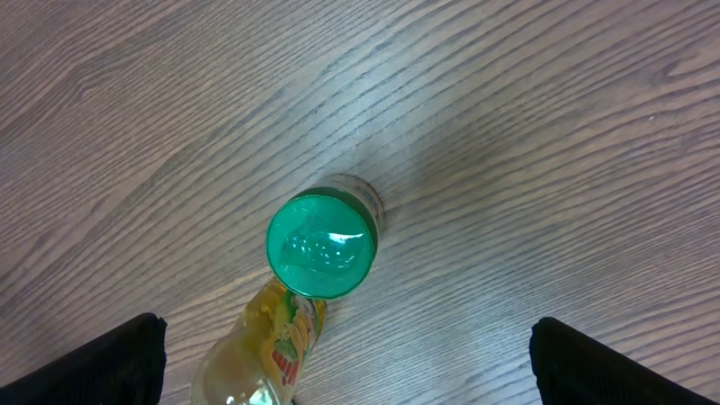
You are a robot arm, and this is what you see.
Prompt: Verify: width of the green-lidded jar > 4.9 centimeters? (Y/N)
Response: Y

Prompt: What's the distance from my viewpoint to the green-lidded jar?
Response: Roughly 20.9 centimeters from the viewpoint.

